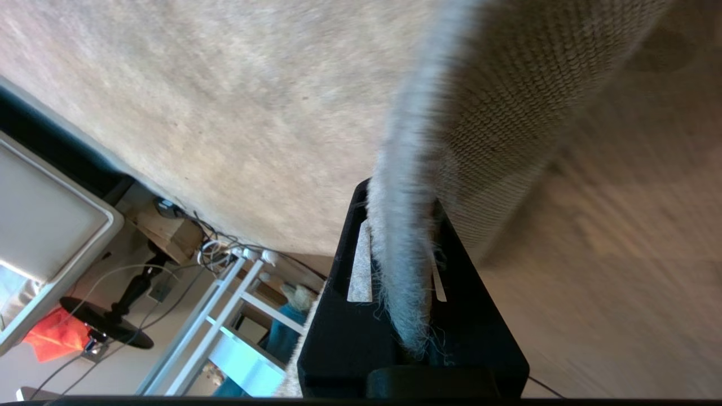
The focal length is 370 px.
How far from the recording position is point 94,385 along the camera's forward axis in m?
1.360

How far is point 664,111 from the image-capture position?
19.7cm

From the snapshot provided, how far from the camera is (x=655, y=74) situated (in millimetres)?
185

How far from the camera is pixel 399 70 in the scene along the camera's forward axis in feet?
0.810

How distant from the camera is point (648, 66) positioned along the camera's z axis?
0.604ft

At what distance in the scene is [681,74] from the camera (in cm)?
18.0

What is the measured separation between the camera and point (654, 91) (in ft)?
0.629
